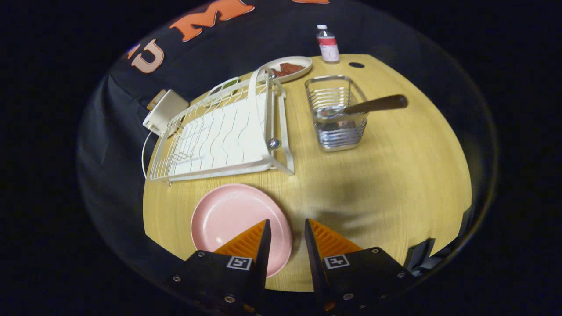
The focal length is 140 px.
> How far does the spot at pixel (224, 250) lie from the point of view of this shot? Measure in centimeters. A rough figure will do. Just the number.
8
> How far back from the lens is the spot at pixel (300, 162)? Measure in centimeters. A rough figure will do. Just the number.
23
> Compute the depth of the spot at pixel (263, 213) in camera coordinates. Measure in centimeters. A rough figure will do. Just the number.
20
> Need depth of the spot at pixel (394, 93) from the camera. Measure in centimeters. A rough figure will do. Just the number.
22
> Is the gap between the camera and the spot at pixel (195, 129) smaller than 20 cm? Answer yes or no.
No.
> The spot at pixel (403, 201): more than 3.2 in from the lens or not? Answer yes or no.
Yes.
